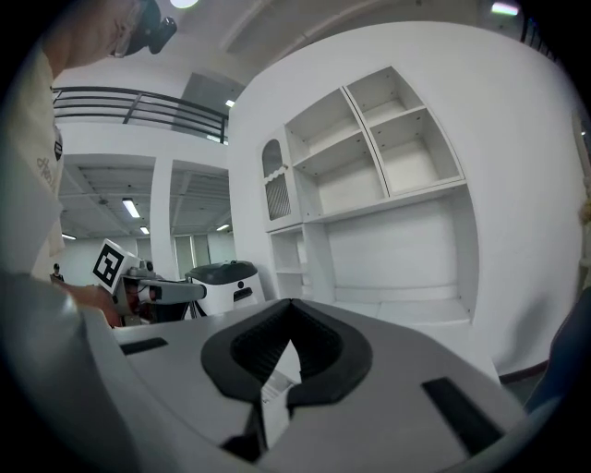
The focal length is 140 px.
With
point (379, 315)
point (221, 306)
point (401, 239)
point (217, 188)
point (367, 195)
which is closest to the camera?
point (379, 315)

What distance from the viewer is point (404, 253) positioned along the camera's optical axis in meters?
0.600

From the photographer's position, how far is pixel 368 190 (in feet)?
2.311

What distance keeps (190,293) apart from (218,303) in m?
0.840

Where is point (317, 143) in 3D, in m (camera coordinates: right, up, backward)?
(0.161, 0.640, -0.886)

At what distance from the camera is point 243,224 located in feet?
5.191

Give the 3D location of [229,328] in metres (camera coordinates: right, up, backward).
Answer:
(-0.033, -0.048, -0.059)

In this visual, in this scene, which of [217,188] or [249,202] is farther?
[217,188]

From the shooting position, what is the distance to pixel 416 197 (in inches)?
16.55

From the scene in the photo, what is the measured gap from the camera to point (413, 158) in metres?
0.533

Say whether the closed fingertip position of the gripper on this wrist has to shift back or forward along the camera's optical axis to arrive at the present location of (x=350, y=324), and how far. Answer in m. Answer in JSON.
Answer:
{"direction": "back", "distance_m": 0.041}

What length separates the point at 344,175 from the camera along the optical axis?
784mm

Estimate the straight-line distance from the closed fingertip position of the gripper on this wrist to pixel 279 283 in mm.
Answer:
812

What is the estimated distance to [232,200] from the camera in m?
1.765

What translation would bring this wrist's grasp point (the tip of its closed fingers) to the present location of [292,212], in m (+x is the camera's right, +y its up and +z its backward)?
(-0.005, 0.164, -0.628)

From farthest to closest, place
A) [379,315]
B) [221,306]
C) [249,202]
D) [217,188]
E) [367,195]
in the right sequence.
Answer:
[217,188], [249,202], [221,306], [367,195], [379,315]

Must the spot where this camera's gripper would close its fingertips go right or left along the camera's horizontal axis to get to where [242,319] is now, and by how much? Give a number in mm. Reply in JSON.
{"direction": "left", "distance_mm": 23}

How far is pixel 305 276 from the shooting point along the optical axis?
1.028 meters

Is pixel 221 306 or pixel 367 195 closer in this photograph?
pixel 367 195

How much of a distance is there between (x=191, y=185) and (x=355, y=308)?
2.948m

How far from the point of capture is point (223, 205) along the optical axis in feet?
11.507

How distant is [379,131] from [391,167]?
218mm

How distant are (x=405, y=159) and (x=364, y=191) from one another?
0.285 m

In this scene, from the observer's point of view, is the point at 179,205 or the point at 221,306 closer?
the point at 221,306

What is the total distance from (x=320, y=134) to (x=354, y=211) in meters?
0.677

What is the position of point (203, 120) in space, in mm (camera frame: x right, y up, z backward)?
(-1519, 1896, -1707)

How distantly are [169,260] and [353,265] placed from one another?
172.3 centimetres
